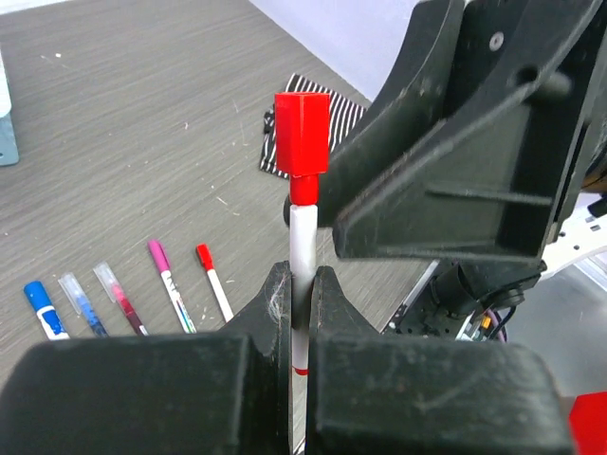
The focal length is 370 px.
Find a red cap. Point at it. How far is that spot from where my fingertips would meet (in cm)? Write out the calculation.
Where the fingertips would meet: pixel (298, 271), depth ≈ 14.9 cm
Red cap: pixel (302, 113), depth ≈ 10.3 cm
Ahead = object depth - fingertip depth = 10.3 - 14.9 = -4.6 cm
Right of the fingertips ≈ 0.2 cm
Down from the fingertips ≈ -4.9 cm
Distance = sqrt(ahead^2 + right^2 + down^2) = sqrt((-4.6)^2 + 0.2^2 + (-4.9)^2) = 6.7 cm
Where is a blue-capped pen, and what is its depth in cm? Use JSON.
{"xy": [34, 291], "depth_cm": 35.8}
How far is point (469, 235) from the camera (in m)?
0.134
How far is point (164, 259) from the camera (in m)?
0.419
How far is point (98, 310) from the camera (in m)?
0.379
